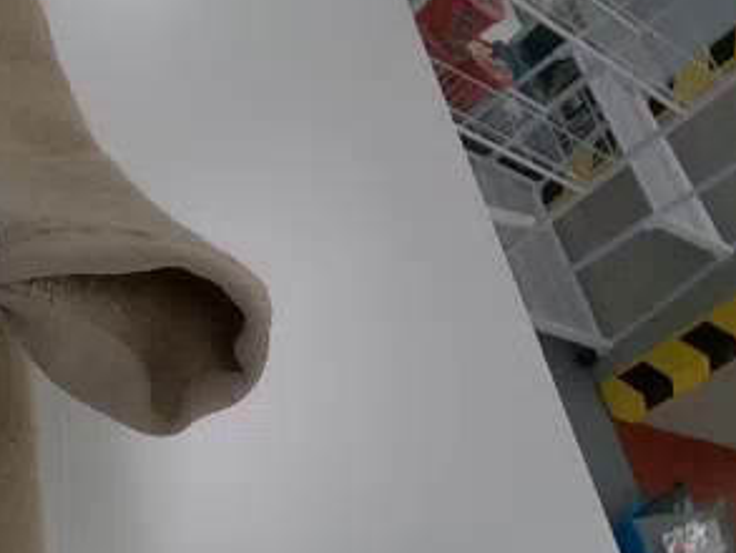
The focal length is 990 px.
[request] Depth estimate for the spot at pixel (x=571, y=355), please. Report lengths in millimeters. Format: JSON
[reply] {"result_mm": 2521}
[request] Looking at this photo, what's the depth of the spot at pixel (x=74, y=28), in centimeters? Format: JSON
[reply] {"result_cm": 54.6}
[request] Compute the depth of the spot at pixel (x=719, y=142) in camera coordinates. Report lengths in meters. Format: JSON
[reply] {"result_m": 2.464}
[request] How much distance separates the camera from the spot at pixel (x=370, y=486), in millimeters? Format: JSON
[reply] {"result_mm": 489}
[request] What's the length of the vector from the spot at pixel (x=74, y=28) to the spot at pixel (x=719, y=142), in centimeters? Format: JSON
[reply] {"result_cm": 218.4}
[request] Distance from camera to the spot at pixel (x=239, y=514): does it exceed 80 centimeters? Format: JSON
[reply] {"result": false}
